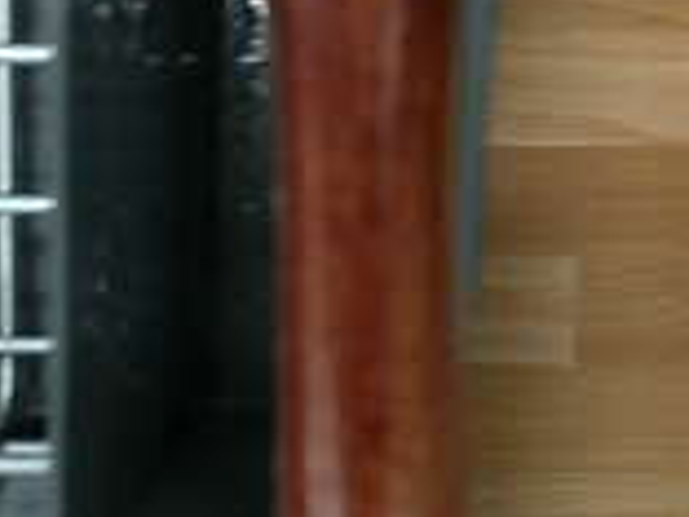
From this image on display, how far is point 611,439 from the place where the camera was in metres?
0.340

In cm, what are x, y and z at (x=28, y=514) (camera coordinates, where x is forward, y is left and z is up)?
(23.4, 5.6, -4.5)

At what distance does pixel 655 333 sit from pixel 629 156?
0.144ft

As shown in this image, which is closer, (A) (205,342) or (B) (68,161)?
(B) (68,161)

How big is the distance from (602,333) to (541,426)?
0.028 metres

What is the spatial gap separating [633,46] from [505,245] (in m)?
0.055

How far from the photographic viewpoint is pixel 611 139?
0.329 metres

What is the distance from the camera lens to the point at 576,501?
0.342 m

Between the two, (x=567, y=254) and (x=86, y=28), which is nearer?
(x=86, y=28)

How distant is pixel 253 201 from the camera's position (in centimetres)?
28.0

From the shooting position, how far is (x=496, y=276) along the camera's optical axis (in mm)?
333

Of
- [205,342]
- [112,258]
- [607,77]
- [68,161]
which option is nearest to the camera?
[68,161]

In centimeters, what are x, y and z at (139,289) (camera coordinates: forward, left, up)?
(21.6, 3.3, -0.5)

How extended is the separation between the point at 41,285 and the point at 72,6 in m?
0.130

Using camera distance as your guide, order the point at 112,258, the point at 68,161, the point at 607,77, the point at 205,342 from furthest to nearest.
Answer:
the point at 607,77, the point at 205,342, the point at 112,258, the point at 68,161

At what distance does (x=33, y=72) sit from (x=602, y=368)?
155 mm

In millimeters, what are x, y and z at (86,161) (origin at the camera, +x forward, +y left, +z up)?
(183, 35, 13)

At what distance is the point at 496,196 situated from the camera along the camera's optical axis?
33.0cm

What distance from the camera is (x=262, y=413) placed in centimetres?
27.9

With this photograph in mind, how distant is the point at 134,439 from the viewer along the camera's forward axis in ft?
0.711

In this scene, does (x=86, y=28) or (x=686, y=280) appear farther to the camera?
(x=686, y=280)

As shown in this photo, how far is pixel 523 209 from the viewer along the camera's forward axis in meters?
0.331

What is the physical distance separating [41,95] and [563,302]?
13.5cm
